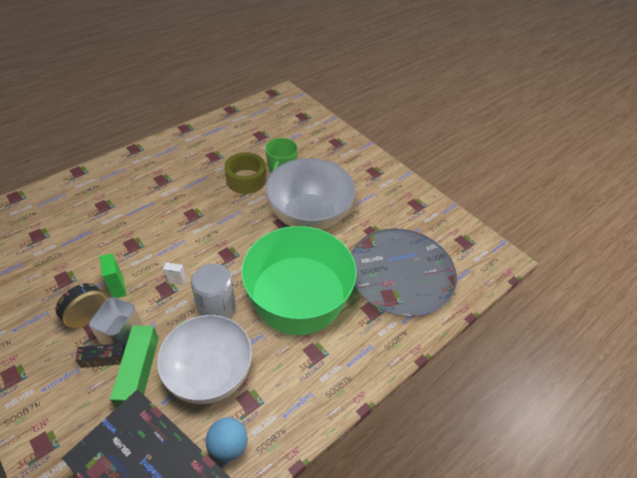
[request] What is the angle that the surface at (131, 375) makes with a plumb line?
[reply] Roughly 90 deg
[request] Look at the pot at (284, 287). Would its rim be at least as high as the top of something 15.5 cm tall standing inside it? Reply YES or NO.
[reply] NO
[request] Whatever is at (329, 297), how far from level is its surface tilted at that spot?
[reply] Roughly 0 deg
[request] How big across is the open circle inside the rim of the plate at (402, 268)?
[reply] Roughly 23.0 cm
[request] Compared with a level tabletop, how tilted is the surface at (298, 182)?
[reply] Roughly 57 deg
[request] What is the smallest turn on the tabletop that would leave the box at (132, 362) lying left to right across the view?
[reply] Roughly 89 deg
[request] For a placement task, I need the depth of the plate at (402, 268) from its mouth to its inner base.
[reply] Roughly 1.3 cm
